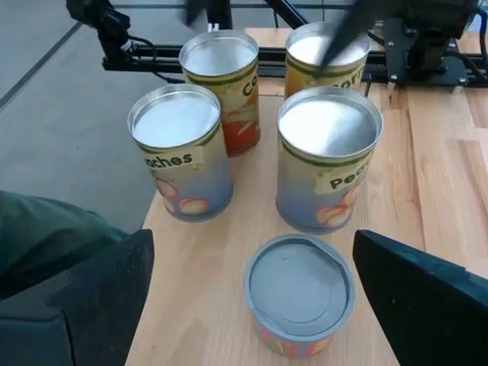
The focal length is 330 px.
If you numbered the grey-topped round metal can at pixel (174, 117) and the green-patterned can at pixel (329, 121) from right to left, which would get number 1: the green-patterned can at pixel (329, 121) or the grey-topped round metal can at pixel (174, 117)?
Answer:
the green-patterned can
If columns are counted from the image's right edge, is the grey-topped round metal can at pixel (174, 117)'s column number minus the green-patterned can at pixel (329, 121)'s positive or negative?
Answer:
positive
